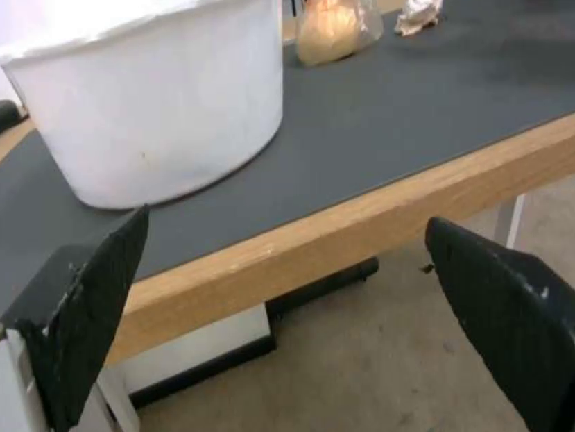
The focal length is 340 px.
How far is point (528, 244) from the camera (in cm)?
118.3
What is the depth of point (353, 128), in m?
0.27
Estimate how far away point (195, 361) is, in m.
1.09
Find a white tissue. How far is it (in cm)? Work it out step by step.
Position in the image: (423, 5)
Edges: (405, 4), (438, 14)
Size in pixels = sqrt((438 - 405)**2 + (14 - 4)**2) = 34 px
Physical size ~ 4.5 cm
Depth = focal length * physical size / size in pixels = 340 * 4.5 / 34 = 45.0 cm
